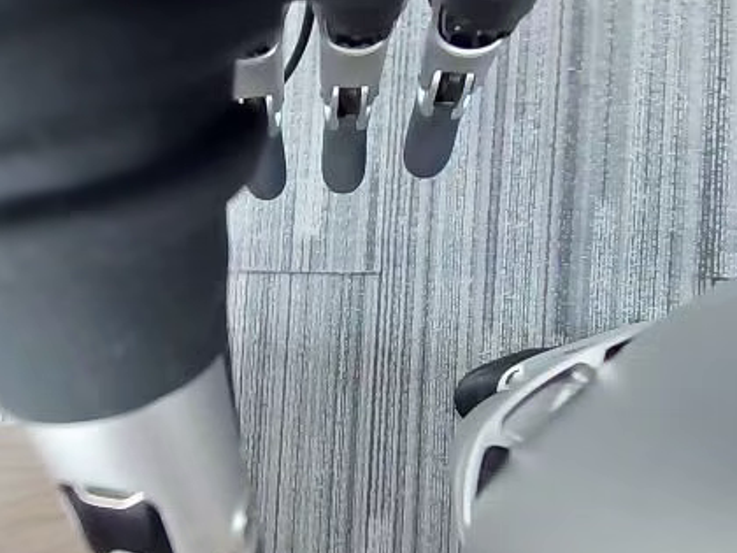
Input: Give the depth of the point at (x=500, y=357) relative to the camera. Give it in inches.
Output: 23.1 inches
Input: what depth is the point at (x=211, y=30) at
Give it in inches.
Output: 1.8 inches
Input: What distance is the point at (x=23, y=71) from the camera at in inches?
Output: 1.4 inches
